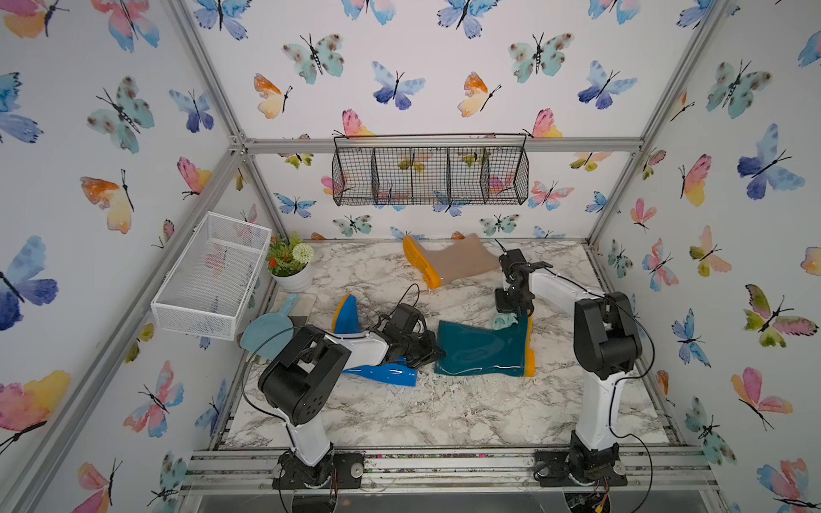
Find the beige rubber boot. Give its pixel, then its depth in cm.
(438, 269), 107.1 cm
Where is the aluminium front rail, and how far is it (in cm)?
(219, 471), 76.3 cm
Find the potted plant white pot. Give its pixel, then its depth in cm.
(299, 280), 102.0 cm
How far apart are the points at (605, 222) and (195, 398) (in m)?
1.354
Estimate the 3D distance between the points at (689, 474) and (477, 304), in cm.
64.9
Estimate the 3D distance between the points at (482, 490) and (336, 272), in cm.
77.5
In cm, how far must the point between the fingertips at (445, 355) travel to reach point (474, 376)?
9.8
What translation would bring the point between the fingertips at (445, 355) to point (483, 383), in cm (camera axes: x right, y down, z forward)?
10.4, 7.3, -1.8
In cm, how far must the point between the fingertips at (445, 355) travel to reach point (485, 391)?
14.5
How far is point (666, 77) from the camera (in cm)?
83.0
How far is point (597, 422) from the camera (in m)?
0.615
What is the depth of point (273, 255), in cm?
96.4
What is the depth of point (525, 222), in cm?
120.2
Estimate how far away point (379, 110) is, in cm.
89.2
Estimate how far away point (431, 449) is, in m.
0.802
